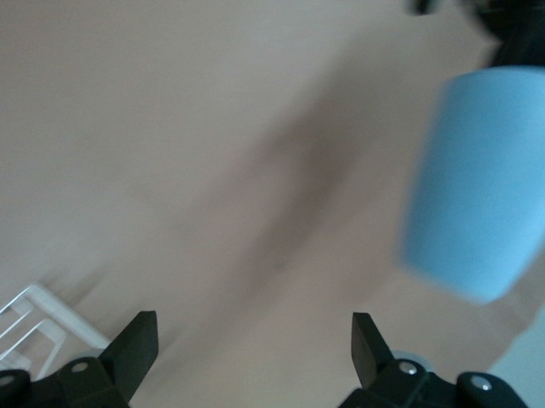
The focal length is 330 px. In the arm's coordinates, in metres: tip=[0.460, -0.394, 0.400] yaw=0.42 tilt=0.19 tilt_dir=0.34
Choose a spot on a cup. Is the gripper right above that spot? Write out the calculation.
Cup: at (477, 183)
Spot straight below the gripper: (223, 221)
Offset right in the image ≈ 0.174 m
Offset up in the image ≈ 0.068 m
Image right, in the arm's axes = (cos(yaw), sin(yaw)) = (cos(0.42), sin(0.42)) = (0.913, 0.408)
Image up, in the arm's axes = (-sin(yaw), cos(yaw)) = (-0.408, 0.913)
Move = offset right · image right + offset up · image up = 0.174 · (0.913, 0.408) + 0.068 · (-0.408, 0.913) = (0.131, 0.133) m
New position = tip + move = (0.460, -0.394) + (0.131, 0.133) = (0.591, -0.261) m
Distance to move = √(0.131² + 0.133²) = 0.187 m
Lined up (within 0.02 m)? 0.187 ≥ 0.02, so no
